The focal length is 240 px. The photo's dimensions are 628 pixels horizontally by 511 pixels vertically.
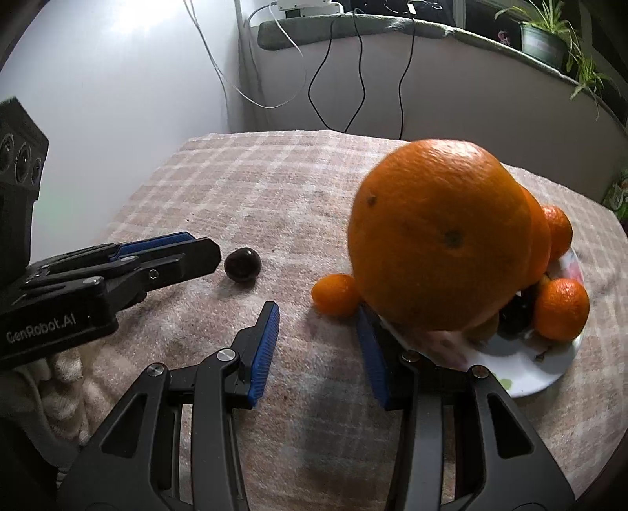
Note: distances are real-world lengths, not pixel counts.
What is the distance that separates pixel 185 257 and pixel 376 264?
3.44 inches

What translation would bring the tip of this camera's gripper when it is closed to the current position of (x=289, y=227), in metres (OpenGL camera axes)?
(-0.021, 0.052, -0.054)

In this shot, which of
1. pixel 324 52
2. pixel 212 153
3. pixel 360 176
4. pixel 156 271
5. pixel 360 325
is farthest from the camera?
pixel 324 52

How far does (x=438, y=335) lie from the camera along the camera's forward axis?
0.10 metres

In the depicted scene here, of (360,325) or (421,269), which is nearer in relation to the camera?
(421,269)

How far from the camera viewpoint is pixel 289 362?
0.379 feet

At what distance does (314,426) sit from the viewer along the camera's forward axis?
0.09 meters

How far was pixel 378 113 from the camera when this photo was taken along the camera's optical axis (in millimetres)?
477

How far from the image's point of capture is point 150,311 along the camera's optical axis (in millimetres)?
137

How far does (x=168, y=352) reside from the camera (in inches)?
4.71

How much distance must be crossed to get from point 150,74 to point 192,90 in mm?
110

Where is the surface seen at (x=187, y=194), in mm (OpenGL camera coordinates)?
(-137, 57, -228)

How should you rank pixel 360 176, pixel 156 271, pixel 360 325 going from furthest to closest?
pixel 360 176, pixel 360 325, pixel 156 271

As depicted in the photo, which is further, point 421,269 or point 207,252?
point 207,252

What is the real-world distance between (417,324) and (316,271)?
8.9 centimetres

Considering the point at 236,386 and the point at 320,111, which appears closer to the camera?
the point at 236,386

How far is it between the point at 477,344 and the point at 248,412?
0.401 ft

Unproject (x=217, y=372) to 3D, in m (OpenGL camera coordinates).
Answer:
(-0.032, -0.041, -0.067)

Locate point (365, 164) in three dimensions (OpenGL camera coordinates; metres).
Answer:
(0.051, 0.087, -0.237)

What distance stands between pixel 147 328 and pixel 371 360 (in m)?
0.14

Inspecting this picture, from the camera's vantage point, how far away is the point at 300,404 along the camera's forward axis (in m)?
0.10

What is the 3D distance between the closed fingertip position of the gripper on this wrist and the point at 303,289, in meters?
0.02

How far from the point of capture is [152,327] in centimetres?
13.0

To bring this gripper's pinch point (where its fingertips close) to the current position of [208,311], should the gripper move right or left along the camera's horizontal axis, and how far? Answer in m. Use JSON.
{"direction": "left", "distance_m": 0.069}

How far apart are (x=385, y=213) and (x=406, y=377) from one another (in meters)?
0.06

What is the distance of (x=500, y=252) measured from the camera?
55 mm

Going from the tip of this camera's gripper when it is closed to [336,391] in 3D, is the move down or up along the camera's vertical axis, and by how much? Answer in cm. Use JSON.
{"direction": "down", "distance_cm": 3.3}
